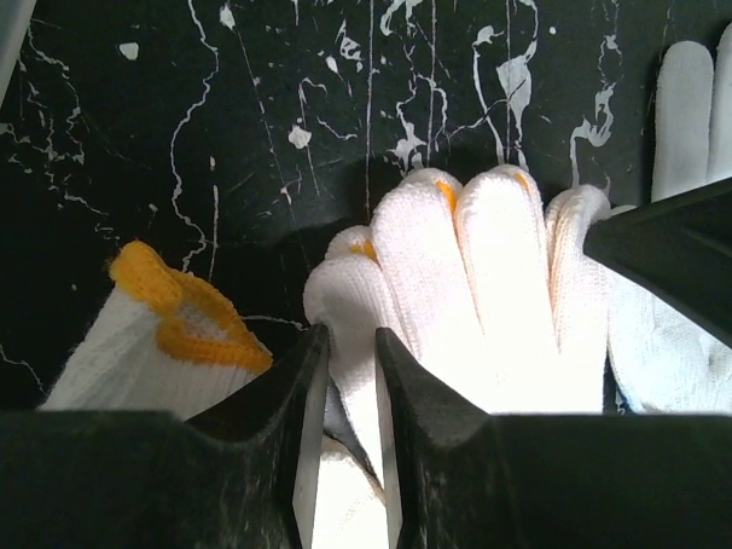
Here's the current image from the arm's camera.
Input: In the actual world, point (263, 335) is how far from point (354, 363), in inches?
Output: around 1.2 in
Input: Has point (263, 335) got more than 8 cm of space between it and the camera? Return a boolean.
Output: true
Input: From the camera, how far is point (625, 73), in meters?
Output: around 0.183 m
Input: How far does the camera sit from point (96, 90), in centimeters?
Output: around 11.7 cm
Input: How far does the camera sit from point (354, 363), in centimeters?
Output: around 14.9 cm
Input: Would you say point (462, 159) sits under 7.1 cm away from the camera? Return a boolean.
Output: false
